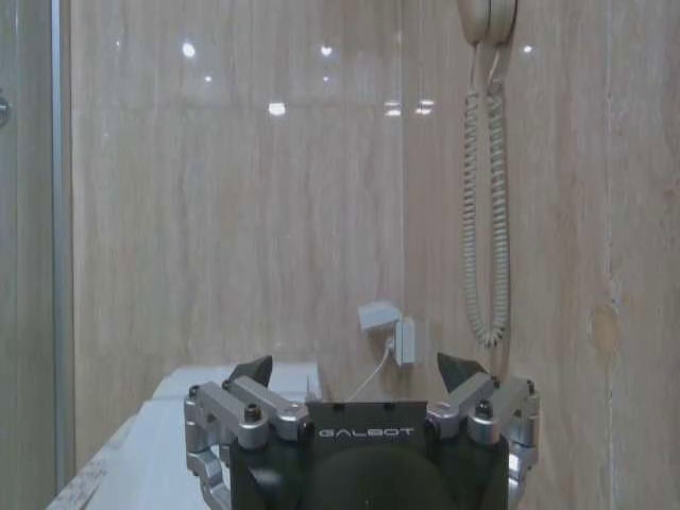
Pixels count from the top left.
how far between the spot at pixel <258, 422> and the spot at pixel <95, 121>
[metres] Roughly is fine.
It's about 1.30 m.

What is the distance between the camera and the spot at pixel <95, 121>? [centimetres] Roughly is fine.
It's 111 cm away.

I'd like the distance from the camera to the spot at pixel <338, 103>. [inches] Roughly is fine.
44 in, roughly.

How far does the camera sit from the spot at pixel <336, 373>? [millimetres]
Depth: 1110 mm.

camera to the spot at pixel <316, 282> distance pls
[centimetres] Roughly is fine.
I'd estimate 111 cm.

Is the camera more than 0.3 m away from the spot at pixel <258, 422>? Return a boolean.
False

